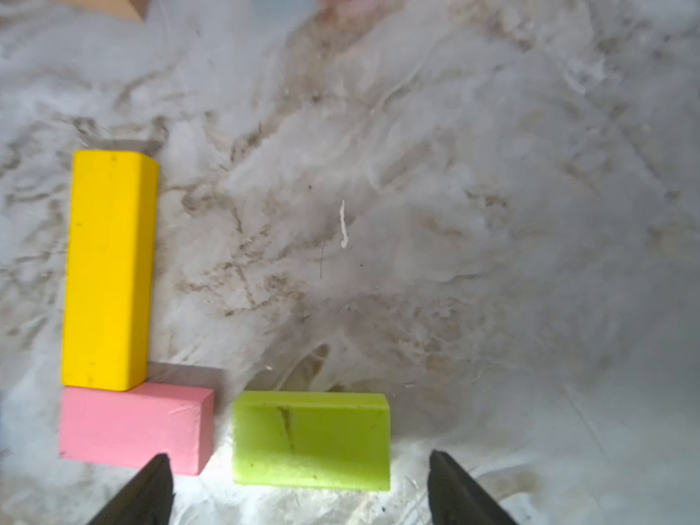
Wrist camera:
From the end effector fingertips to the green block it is 3 cm.
